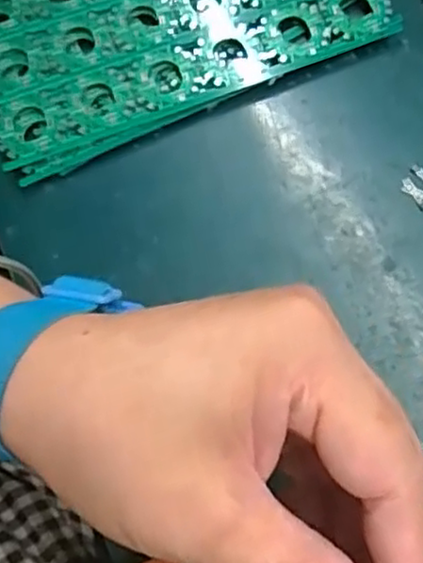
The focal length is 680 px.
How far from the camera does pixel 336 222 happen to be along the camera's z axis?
298 mm

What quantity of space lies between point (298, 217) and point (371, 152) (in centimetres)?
4.7

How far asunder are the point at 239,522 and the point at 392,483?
0.037m

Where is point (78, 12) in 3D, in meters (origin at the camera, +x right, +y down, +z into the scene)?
(-0.069, -0.141, 0.357)

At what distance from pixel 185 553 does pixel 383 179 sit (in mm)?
193

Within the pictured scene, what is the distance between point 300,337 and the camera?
166mm

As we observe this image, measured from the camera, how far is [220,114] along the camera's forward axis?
33.2 centimetres

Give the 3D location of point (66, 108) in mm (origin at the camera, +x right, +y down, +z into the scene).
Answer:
(-70, -84, 334)

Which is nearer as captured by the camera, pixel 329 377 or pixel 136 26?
pixel 329 377

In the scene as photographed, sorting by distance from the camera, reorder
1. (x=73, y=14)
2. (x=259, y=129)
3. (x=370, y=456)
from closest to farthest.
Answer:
(x=370, y=456), (x=259, y=129), (x=73, y=14)

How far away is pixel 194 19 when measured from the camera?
34.6 cm

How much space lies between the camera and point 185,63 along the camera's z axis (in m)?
0.336

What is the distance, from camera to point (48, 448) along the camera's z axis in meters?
0.176

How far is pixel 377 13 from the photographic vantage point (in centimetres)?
33.0

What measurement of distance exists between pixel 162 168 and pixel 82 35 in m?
0.090

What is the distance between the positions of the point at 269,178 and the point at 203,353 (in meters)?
0.160

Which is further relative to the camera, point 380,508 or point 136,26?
point 136,26

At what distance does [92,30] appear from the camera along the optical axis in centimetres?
35.3

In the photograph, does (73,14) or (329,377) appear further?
(73,14)

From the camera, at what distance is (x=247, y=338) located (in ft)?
0.549

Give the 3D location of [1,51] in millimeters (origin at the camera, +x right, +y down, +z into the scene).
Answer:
(-106, -118, 353)

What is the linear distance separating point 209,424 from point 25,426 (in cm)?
4.7

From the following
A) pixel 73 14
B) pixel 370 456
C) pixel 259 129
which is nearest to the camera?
pixel 370 456
